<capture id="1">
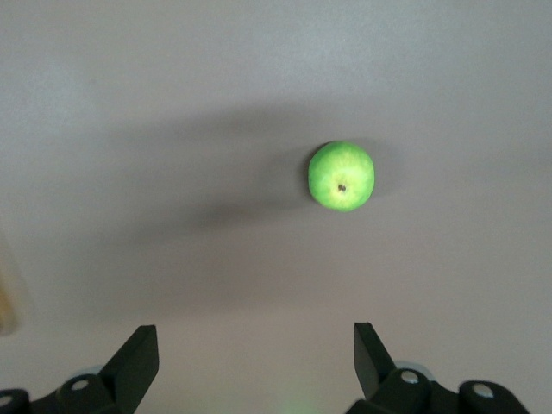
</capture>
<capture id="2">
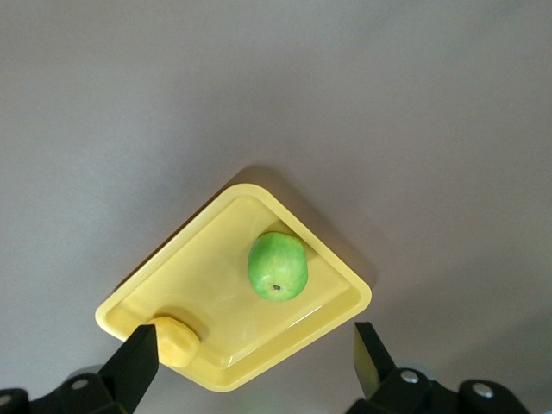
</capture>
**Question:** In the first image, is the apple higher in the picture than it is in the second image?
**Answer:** yes

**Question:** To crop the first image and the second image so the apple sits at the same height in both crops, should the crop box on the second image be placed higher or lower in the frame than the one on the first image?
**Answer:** lower

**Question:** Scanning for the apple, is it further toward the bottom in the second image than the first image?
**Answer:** yes

